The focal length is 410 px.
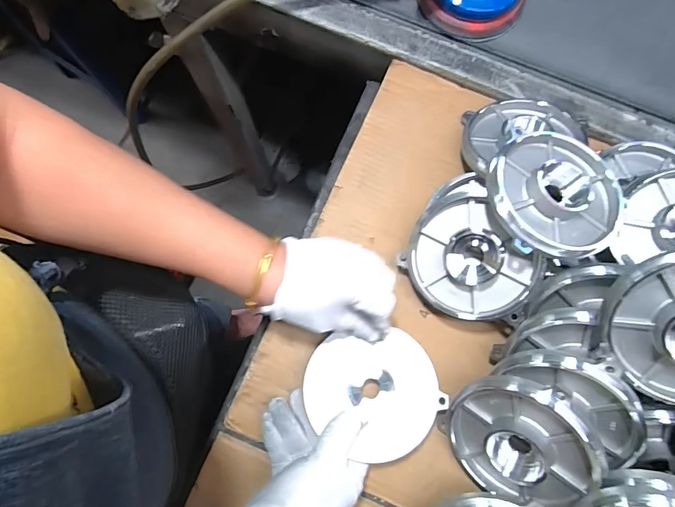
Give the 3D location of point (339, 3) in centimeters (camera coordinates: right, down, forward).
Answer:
(0.2, -27.3, 44.7)

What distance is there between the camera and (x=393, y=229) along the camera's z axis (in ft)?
1.31

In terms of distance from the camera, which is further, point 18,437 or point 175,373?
point 175,373

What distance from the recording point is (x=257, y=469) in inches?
14.09

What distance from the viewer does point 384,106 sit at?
42.6 centimetres

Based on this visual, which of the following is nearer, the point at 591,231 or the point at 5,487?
the point at 5,487

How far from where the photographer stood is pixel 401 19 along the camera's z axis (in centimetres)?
44.7

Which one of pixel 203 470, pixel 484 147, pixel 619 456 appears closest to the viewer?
pixel 619 456

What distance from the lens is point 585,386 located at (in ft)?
1.01

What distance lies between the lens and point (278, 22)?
18.24 inches

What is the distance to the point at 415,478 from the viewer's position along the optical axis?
14.11 inches

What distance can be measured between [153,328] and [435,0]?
0.43 metres

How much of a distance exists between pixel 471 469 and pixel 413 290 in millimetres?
161

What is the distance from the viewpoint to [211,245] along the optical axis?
29.6 centimetres

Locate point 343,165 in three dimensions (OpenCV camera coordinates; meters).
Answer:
(0.007, -0.090, 0.416)

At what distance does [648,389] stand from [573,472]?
8.3cm

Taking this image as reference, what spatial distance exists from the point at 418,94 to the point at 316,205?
16.0 cm

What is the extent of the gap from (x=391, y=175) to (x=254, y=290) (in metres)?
0.19

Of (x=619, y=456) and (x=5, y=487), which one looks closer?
(x=5, y=487)

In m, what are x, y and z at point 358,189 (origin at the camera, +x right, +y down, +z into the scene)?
(0.021, -0.064, 0.411)

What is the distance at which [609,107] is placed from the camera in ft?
1.42

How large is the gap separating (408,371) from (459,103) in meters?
0.28

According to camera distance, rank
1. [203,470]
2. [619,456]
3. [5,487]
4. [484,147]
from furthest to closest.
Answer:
[484,147] → [203,470] → [619,456] → [5,487]
